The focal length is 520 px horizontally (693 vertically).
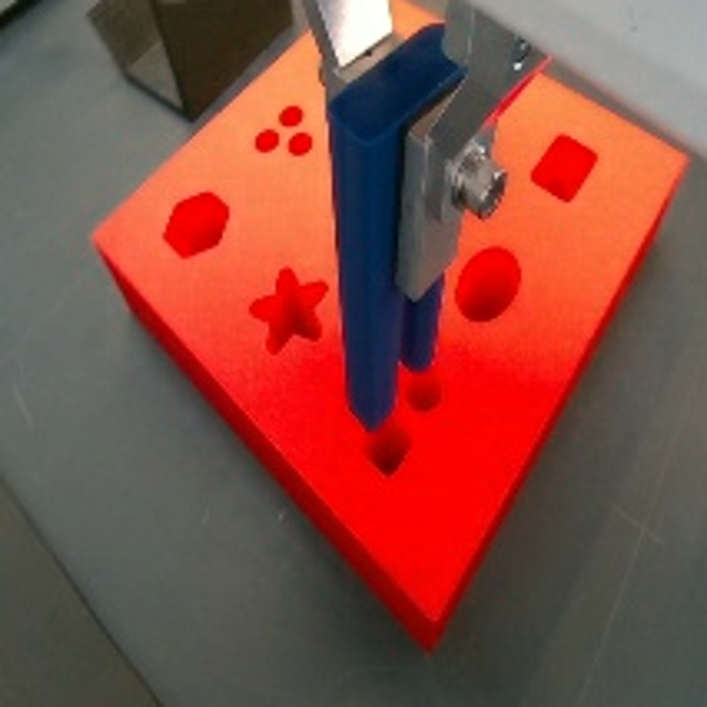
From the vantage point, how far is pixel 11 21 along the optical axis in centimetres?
47.1

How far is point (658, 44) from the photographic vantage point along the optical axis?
5.9 centimetres

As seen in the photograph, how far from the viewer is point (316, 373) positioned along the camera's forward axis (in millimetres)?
233

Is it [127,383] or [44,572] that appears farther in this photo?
[127,383]

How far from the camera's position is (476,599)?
235 millimetres

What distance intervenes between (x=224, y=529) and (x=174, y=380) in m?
0.08

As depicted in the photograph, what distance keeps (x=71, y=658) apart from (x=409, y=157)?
0.696 feet

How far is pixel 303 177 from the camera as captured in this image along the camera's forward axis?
285 mm

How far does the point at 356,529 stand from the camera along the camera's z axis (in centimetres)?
20.3

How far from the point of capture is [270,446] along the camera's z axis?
8.91 inches

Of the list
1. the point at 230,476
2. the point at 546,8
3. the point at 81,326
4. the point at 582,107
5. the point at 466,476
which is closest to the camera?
the point at 546,8

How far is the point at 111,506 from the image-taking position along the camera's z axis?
0.879 feet

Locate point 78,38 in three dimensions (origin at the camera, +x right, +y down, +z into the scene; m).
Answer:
(-0.241, -0.207, 0.452)

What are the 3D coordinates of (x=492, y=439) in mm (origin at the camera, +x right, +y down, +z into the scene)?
(57, 27, 214)

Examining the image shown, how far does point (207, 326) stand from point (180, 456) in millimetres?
62

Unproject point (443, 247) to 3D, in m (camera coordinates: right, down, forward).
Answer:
(0.024, -0.021, 0.137)

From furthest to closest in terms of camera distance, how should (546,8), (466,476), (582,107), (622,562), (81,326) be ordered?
1. (81,326)
2. (582,107)
3. (622,562)
4. (466,476)
5. (546,8)

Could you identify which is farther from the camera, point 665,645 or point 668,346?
point 668,346

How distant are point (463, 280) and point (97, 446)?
20.5 centimetres

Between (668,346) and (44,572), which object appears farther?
(668,346)

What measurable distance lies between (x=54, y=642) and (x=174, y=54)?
0.28 meters

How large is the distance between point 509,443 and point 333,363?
80 millimetres

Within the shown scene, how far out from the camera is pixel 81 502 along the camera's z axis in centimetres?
27.0
